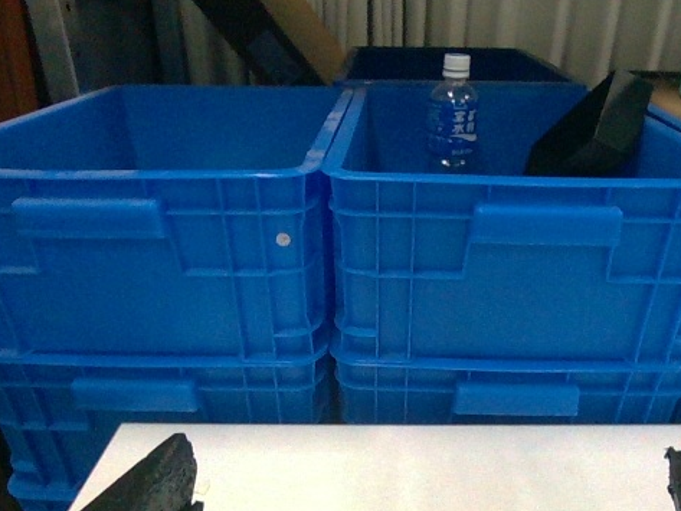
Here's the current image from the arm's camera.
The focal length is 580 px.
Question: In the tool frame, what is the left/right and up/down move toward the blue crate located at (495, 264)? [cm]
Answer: Right 7.4 cm and down 11.2 cm.

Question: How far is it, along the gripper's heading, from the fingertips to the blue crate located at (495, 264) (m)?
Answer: ~0.321 m.

